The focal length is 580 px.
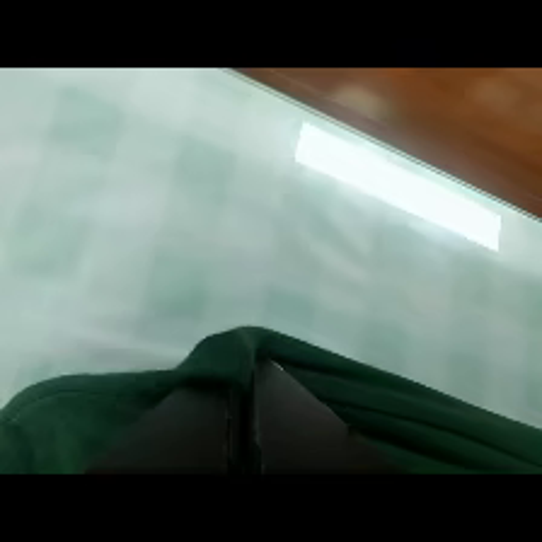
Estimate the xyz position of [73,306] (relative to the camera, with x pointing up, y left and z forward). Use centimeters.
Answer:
(-1.5, 10.1, 33.0)

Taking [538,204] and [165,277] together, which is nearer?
[165,277]

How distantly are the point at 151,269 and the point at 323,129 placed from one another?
174mm

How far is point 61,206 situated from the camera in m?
0.340

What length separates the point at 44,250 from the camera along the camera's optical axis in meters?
0.330

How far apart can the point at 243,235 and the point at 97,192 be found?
96mm

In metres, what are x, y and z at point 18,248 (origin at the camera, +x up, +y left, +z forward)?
(0.018, 0.131, 0.325)

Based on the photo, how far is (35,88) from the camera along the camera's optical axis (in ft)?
1.151

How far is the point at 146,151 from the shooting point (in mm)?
370

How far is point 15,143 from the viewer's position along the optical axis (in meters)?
0.338

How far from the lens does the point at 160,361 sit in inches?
13.48

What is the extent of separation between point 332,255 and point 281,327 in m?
0.067

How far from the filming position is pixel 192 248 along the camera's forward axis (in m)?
0.367

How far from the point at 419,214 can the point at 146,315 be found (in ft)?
0.759

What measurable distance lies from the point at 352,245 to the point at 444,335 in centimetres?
9.8

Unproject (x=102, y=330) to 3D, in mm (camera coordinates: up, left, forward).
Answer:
(-28, 85, 331)

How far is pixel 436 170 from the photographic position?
1.535 ft

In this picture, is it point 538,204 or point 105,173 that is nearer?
point 105,173

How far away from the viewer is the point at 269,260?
38.7 centimetres

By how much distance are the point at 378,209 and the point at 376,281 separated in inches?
2.23

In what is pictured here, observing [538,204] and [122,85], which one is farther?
[538,204]
